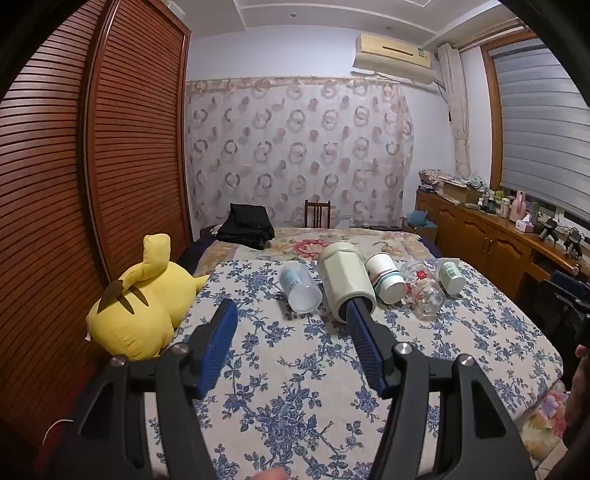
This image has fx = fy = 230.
Operator: i need the depth for the spot at pixel <422, 168>
(Unit: m)
Robot: 2.047
Operator: i need the depth for the spot at pixel <290, 399>
(Unit: m)
Robot: 0.213
Operator: i need the depth for the spot at pixel <243, 163>
(Unit: m)
Robot: 2.034
Operator: i need the depth for the spot at pixel <301, 218>
(Unit: m)
Robot: 2.245
